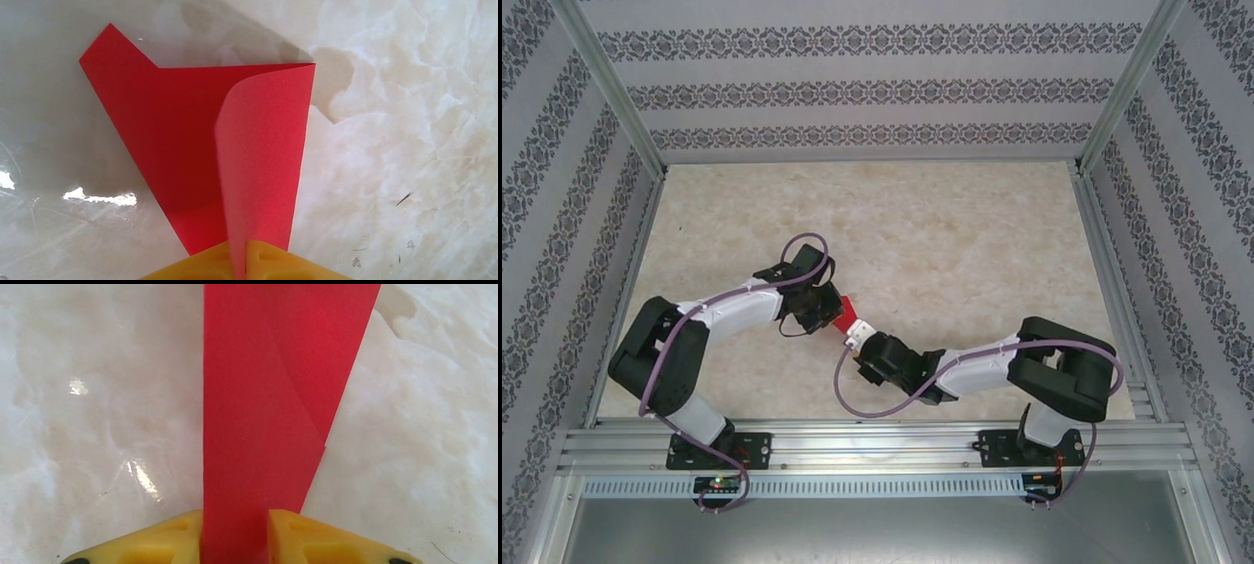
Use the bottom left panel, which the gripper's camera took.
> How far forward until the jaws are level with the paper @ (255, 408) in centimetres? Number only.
1.3
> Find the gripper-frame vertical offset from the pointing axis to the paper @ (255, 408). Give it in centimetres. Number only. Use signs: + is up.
3.1
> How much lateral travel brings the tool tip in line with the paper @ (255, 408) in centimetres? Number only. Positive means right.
0.4
